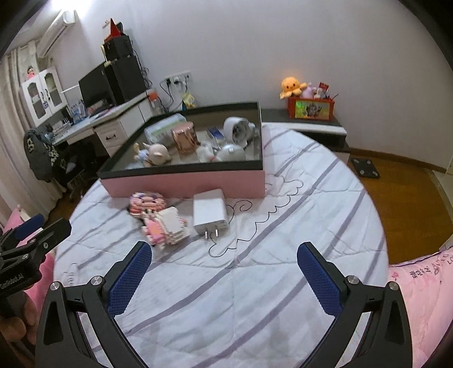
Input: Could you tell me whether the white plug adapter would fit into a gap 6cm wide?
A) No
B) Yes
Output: B)
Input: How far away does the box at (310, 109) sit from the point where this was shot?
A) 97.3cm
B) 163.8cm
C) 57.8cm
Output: A)
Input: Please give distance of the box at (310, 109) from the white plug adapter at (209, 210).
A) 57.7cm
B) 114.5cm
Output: B)
